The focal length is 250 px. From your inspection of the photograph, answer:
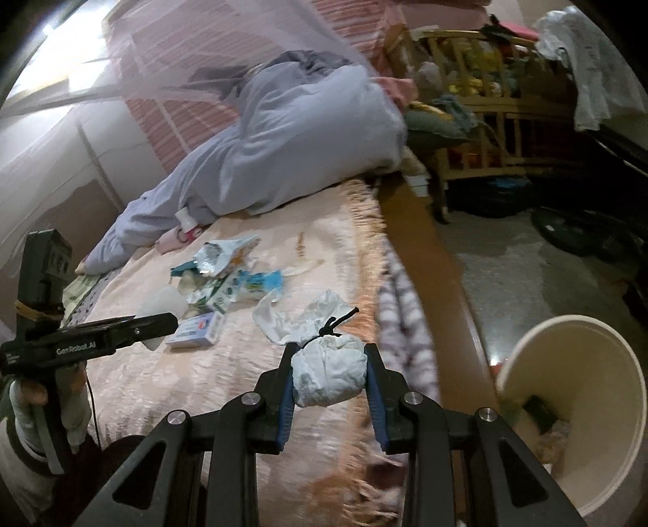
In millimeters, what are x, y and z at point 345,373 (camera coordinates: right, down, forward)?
(8, 36, 99)

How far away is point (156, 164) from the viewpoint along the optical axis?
141.2 cm

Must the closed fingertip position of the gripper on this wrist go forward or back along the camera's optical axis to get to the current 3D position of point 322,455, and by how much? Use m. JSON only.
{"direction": "forward", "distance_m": 0.024}

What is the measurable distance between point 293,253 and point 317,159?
155mm

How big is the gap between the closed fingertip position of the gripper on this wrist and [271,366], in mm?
102

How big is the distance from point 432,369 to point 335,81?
1.543ft

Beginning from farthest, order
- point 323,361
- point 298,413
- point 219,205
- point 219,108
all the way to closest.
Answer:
point 219,108 > point 219,205 > point 298,413 > point 323,361

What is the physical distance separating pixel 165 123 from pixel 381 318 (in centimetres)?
186.9

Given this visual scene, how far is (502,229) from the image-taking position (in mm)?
840

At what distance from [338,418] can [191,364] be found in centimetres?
21.3

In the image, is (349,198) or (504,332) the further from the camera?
(504,332)

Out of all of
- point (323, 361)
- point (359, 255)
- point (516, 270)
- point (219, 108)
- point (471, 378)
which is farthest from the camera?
point (219, 108)

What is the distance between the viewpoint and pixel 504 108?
574 mm

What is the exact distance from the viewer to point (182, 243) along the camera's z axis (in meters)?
0.622

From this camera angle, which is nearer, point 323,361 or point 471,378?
point 323,361

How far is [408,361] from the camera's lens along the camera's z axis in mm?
175

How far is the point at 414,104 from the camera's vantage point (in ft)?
1.233

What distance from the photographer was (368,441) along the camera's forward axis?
0.476 ft

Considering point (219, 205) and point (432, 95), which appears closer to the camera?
point (219, 205)

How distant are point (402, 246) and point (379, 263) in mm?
64

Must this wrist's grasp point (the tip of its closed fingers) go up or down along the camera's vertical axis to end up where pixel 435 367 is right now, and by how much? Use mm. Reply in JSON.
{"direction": "down", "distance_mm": 22}

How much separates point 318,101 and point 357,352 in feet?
1.313

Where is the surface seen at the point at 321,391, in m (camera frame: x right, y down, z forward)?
(-0.002, 0.042, 0.095)

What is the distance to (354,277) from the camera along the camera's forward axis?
0.891ft

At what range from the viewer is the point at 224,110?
119.1 centimetres

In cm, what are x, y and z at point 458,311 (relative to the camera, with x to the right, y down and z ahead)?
(12.1, 2.2, 20.5)

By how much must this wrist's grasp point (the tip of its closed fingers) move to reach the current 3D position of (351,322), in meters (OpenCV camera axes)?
(0.021, -0.006, 0.086)
